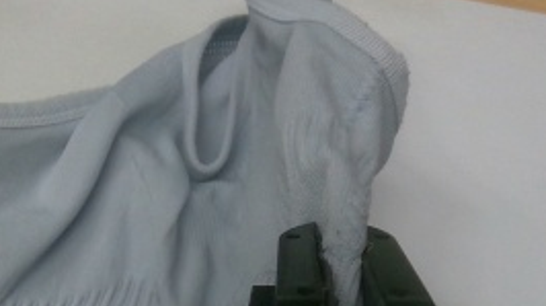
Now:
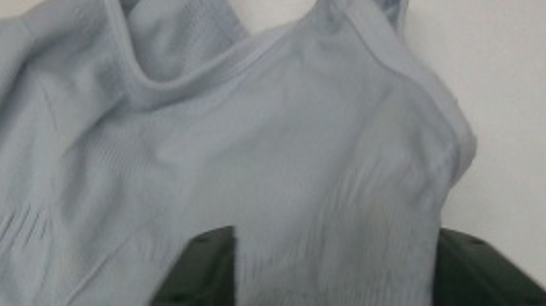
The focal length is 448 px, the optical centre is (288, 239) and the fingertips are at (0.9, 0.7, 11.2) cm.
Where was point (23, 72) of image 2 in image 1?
[116, 142]
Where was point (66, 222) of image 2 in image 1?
[171, 294]
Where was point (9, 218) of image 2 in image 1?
[112, 289]
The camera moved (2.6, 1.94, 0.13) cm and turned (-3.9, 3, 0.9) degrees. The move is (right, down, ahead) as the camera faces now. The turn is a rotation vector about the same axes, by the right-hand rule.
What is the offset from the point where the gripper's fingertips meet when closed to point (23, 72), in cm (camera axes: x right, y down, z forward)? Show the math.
Match in image 1: (116, 142)
Lens distortion: small
Corrected for the turn = (116, 142) rotated by (3.9, -3, -0.9) degrees = (83, 110)
Shift in x = 83 - 23 = 60 px
Pixels from centre = 83 - 288 = -205 px
Depth = (focal length · move right - pixels from centre · move ahead) / shift = (448 · 2.6 - (-205) · 0.13) / 60 = (1164.8 - (-26.65)) / 60 = 1191.45 / 60 = 19.9 cm
Right of the camera ≈ -12.0 cm
Down from the camera ≈ -7.5 cm
From the fingertips = (right, down, depth) - fingertips = (-12.0, -7.5, 19.9) - (0.9, 0.7, 11.2) = (-12.9, -8.2, 8.7) cm
Between the fingers? no
